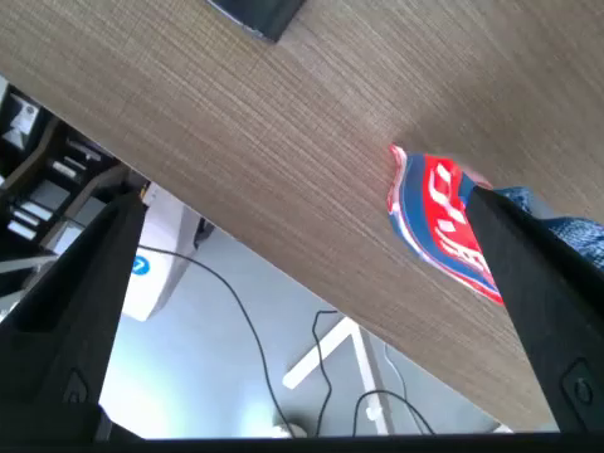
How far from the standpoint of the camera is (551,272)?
9.5 centimetres

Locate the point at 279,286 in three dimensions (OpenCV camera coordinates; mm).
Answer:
(-69, 182, 1249)

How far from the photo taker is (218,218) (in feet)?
0.963

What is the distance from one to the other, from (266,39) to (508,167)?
0.184 metres

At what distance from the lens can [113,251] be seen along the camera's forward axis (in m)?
0.101

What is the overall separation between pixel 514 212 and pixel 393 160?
17.6 cm

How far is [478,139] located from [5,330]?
28.1 centimetres

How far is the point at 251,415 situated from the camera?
4.682 ft

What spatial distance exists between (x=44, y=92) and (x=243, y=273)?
99.9 cm

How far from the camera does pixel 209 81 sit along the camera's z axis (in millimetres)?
253

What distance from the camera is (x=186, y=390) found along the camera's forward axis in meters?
1.356

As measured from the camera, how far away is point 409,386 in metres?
1.397

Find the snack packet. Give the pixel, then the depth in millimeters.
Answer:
(442, 227), 222 millimeters

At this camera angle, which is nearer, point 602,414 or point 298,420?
point 602,414

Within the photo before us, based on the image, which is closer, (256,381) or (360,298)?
(360,298)

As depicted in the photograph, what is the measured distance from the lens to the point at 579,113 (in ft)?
0.913

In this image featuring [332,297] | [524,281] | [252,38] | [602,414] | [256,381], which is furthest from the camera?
[256,381]

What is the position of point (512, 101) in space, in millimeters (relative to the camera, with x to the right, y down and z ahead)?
(134, -80, 272)
